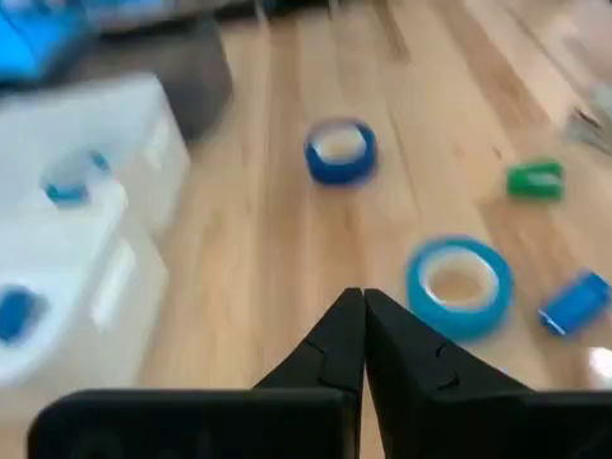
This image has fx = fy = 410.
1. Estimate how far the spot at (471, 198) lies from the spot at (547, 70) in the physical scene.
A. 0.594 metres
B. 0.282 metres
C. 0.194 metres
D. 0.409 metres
C
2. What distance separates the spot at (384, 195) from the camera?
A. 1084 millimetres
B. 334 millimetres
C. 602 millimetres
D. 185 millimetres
B
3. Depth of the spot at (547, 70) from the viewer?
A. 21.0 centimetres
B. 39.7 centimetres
B
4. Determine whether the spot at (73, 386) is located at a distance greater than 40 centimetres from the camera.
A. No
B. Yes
A
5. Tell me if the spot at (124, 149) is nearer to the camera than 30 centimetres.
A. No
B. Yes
A
